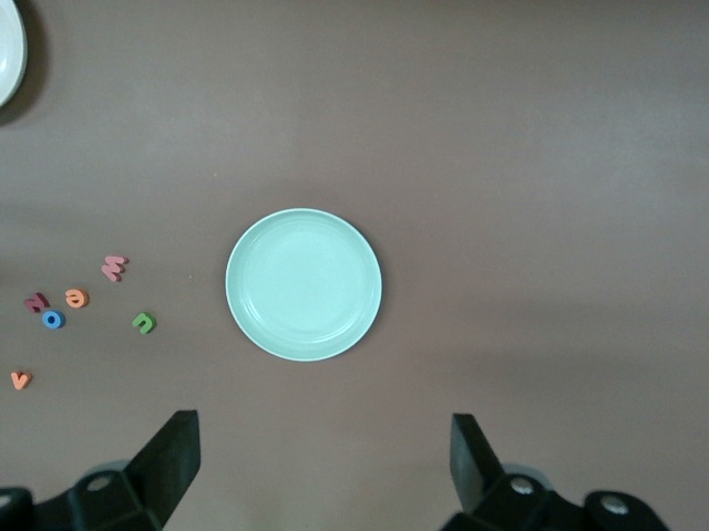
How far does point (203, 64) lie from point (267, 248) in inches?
9.43

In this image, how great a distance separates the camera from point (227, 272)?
540mm

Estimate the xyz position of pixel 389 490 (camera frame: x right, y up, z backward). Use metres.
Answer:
(0.046, -0.323, -0.615)

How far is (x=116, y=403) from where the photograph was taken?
1.999 feet

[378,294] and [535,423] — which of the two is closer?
[378,294]

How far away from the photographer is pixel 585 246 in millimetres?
544

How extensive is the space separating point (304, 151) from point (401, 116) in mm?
128

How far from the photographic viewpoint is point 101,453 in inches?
24.59

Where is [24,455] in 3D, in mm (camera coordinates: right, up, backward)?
(-492, -279, -629)

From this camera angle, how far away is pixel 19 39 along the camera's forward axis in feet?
1.663

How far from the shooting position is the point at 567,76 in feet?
1.676

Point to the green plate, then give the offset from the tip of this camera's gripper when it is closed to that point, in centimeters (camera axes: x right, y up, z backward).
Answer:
(305, 284), offset (-5.7, 3.7, -39.7)

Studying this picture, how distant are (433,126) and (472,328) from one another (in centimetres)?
26.4

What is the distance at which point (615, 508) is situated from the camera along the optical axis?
9.4 cm

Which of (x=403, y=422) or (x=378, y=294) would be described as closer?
(x=378, y=294)

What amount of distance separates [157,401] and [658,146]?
0.741 meters

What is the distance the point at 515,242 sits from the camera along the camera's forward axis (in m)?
0.547
